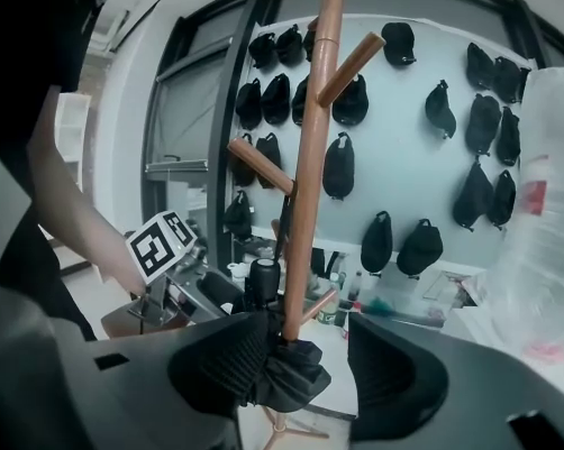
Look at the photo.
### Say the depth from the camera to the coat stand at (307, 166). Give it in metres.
0.187 metres

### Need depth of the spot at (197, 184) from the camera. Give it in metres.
1.058 metres

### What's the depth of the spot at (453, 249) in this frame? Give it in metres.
0.515 metres

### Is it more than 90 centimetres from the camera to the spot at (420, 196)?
nope

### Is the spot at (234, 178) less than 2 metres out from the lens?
yep

